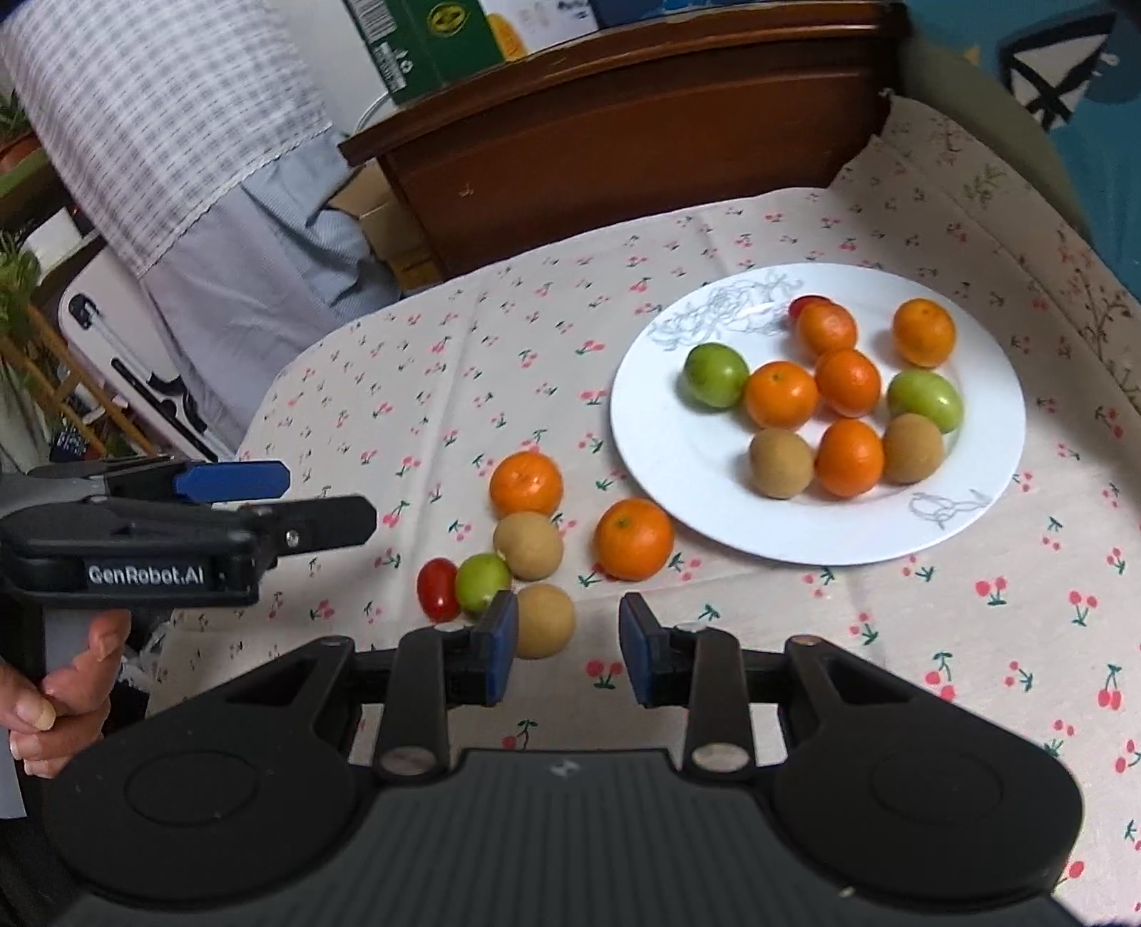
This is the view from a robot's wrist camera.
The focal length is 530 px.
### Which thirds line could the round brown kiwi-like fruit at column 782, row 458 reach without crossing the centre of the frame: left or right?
right

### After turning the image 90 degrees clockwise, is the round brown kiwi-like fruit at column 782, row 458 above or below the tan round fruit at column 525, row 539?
below

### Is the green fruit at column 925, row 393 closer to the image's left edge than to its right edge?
no

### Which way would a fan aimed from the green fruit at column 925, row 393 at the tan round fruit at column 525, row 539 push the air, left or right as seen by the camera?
left

